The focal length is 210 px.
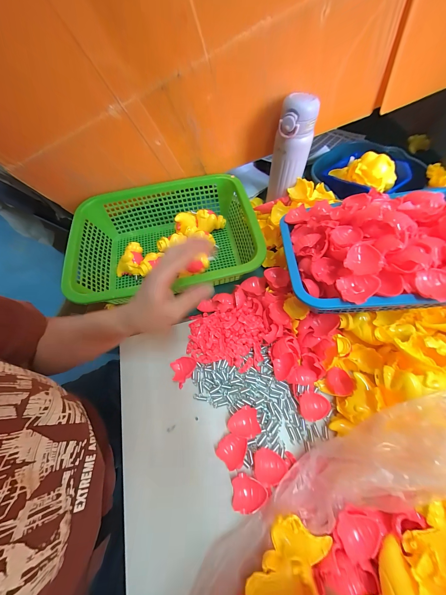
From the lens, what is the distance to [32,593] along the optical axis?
17.2 cm

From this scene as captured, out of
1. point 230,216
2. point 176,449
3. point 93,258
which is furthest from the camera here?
point 230,216

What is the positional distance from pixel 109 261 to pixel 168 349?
24.7 centimetres

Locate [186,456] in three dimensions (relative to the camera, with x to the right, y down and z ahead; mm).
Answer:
(-53, 233, 307)

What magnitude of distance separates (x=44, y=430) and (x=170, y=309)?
18.6 cm

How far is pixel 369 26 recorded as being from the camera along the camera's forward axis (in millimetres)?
307

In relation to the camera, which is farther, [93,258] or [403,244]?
[93,258]

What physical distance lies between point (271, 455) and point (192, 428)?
119mm

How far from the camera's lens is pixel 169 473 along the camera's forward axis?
302mm

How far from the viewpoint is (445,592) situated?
0.611 feet

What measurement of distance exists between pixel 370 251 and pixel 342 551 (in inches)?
13.42

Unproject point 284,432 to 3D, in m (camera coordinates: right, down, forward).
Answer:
(0.091, 0.201, 0.312)

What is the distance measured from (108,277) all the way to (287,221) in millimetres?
378

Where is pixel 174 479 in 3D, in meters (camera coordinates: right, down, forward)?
(-0.069, 0.261, 0.300)

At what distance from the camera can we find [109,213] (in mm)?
469

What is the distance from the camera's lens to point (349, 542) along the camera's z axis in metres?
0.227

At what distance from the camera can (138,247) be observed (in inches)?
17.20

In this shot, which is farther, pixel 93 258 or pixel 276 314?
pixel 93 258

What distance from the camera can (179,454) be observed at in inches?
12.17

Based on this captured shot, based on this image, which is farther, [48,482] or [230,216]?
[230,216]

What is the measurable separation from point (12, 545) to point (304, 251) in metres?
0.434

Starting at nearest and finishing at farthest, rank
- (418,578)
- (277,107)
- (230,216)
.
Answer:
(418,578)
(277,107)
(230,216)

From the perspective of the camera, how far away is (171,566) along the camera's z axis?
0.865 ft
